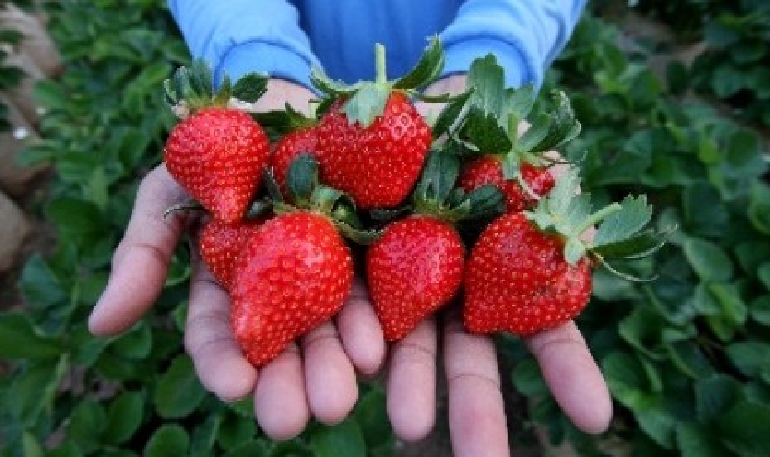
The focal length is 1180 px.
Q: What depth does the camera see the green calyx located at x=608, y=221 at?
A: approximately 34.6 cm
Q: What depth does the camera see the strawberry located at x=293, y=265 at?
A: approximately 34.2 cm
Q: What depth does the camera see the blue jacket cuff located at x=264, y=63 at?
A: approximately 45.7 cm
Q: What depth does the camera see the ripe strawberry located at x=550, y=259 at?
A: approximately 34.8 cm
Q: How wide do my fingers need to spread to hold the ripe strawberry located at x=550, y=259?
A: approximately 3.4 cm
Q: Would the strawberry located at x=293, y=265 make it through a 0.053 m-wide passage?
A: yep
